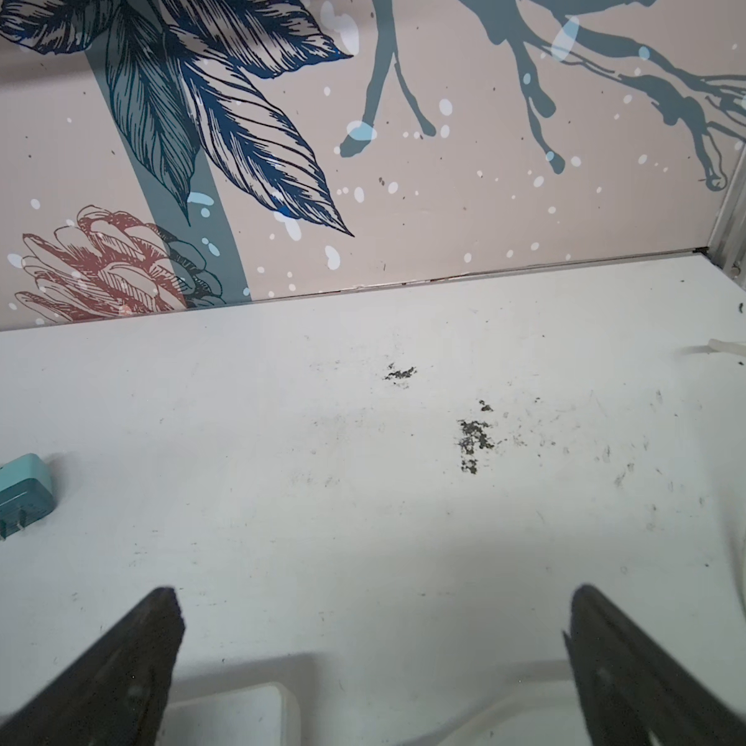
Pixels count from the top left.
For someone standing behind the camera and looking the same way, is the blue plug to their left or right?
Left.
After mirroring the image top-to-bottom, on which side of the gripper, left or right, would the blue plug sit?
Left.
